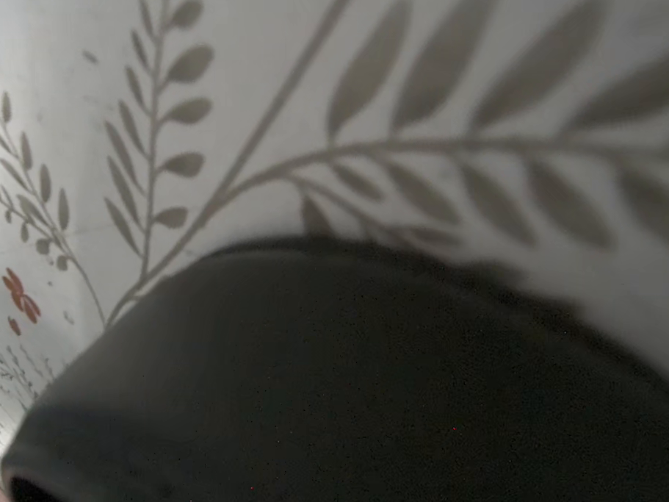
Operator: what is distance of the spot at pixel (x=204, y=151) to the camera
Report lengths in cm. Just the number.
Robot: 6
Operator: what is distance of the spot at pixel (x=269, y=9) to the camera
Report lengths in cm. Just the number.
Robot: 5
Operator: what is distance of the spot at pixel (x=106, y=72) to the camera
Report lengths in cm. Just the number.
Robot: 6
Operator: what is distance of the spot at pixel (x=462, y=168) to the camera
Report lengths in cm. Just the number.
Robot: 5
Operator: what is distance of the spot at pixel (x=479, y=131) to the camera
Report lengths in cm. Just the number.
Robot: 5
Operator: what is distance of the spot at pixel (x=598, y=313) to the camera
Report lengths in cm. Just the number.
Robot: 5
